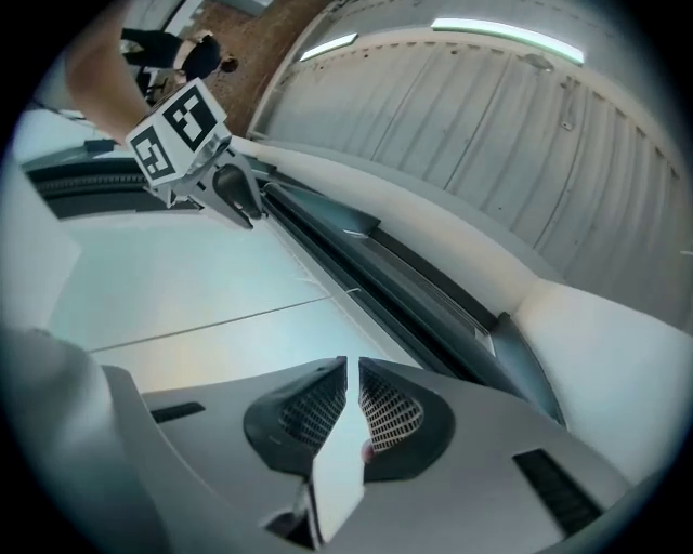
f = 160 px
depth to point <231, 331>: 16.1 cm
point <366, 354> distance from viewpoint: 23.3 cm
point <277, 142> depth value: 208.9 cm
d(point <277, 142>, point <366, 354>): 320.0 cm
depth to point <220, 308>: 17.5 cm
